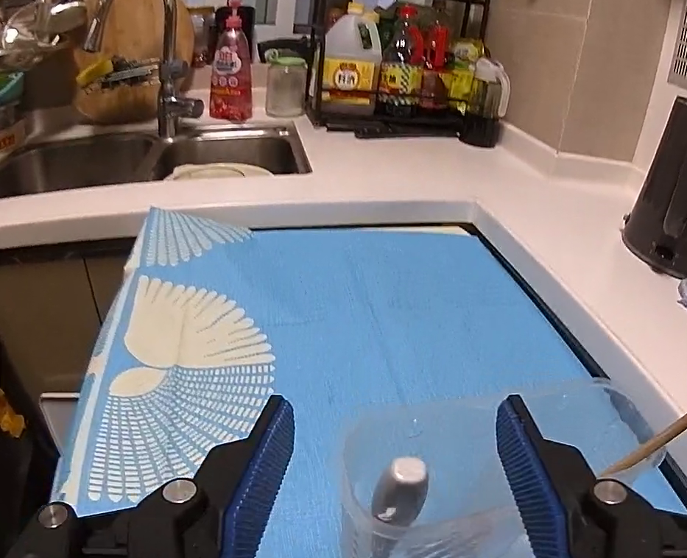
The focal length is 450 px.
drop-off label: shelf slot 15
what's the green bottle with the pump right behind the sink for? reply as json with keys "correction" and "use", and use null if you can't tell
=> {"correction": "the pump bottle behind the sink is red or pink, not green", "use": null}
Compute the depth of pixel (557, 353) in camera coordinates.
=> 17.5 inches.
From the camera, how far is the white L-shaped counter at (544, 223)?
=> 24.0 inches.
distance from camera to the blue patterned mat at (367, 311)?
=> 19.1 inches.
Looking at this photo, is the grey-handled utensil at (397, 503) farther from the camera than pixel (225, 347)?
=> No.
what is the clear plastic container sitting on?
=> the blue patterned cloth
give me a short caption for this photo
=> robot gripper in a kitchen
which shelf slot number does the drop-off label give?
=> slot 15
